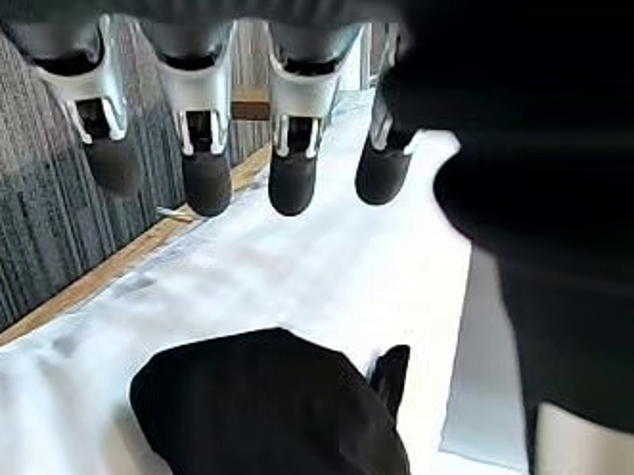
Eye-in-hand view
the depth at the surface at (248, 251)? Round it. Close to 61 cm.
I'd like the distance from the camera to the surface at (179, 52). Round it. Roughly 14 cm.
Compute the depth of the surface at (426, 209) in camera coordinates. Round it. 83 cm or so.
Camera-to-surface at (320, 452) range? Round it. Somewhere near 40 cm.
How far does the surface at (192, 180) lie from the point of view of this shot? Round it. The camera is 19 cm from the surface at (192, 180).
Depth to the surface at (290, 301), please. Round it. Roughly 55 cm.
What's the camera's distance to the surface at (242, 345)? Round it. The camera is 43 cm from the surface at (242, 345).
